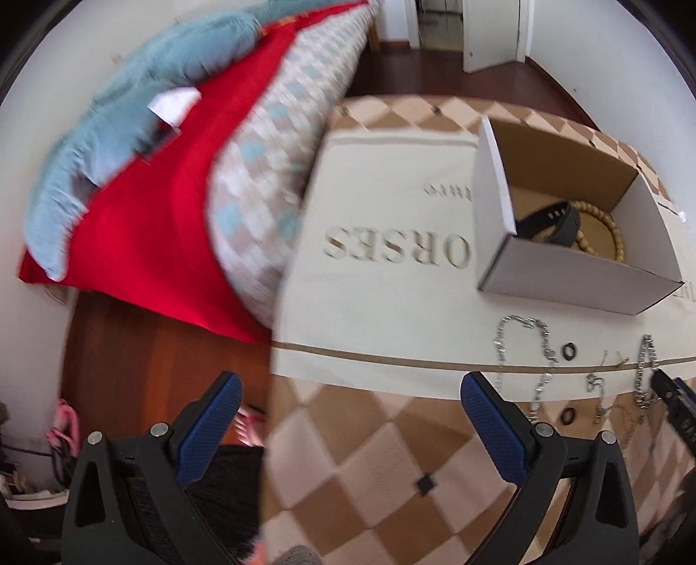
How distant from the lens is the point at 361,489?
0.14 meters

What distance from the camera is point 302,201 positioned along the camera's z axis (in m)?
0.31

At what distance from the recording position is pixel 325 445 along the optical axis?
159 mm

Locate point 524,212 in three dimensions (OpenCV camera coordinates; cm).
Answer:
(15.7, -7.4, 19.4)

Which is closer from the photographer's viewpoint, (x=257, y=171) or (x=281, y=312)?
(x=281, y=312)

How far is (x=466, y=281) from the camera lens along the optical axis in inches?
7.21

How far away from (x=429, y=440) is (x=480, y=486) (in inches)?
2.08

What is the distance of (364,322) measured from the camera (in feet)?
0.61

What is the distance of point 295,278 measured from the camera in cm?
21.1

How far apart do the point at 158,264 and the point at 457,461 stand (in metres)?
0.41

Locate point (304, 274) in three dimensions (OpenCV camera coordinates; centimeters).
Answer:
(-3.6, -1.6, 21.0)

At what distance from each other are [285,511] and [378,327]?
0.16m

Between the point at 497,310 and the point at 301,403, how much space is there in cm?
15.4

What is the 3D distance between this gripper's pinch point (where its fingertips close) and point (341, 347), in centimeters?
5.3

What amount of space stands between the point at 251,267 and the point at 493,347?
0.25m

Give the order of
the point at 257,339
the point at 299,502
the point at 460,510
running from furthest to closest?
the point at 257,339 > the point at 299,502 > the point at 460,510

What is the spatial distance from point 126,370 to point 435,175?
1.15 m

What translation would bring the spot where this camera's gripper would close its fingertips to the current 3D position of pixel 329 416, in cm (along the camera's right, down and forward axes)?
(-1.3, 4.7, 3.6)

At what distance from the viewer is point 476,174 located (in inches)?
7.50

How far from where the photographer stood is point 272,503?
146mm

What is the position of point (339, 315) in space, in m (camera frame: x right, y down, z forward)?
(-0.008, 0.015, 0.192)

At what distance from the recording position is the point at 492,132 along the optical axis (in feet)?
0.47

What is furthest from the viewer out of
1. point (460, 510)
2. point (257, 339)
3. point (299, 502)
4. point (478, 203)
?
point (257, 339)

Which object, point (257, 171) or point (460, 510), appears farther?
point (257, 171)

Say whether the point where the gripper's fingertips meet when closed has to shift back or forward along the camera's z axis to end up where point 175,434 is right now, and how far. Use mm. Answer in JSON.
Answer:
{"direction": "back", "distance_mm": 70}

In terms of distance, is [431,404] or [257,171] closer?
[431,404]

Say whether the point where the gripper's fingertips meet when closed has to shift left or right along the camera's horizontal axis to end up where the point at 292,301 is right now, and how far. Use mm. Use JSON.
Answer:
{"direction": "left", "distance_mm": 44}
